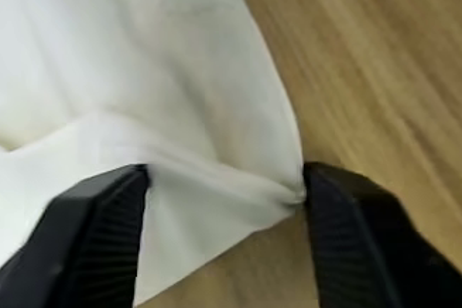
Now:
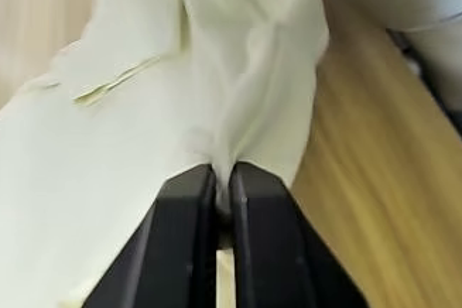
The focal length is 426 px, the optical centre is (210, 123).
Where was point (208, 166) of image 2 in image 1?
on the gripper
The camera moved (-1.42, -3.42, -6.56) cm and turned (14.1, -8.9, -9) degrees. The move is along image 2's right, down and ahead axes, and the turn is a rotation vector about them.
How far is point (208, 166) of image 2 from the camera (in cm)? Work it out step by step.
Same point in image 1: it moves with the camera, so can't triangulate
Depth ≈ 9.3 cm
